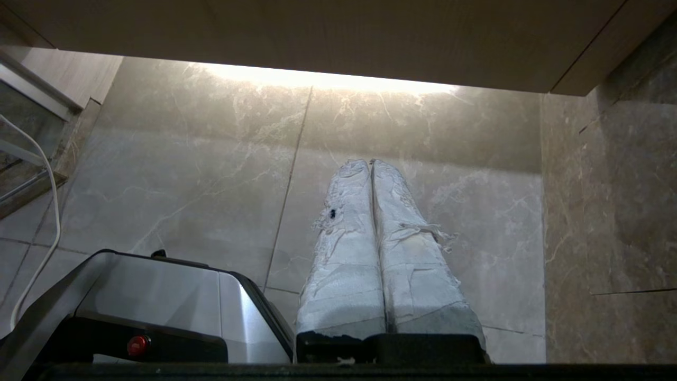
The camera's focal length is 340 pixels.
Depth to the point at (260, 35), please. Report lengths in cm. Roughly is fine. 59 cm
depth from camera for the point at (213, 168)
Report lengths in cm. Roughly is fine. 84 cm
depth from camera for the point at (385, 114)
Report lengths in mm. 857 mm
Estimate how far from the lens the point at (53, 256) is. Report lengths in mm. 793 mm
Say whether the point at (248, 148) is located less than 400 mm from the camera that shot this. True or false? false
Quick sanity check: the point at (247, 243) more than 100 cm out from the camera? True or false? false
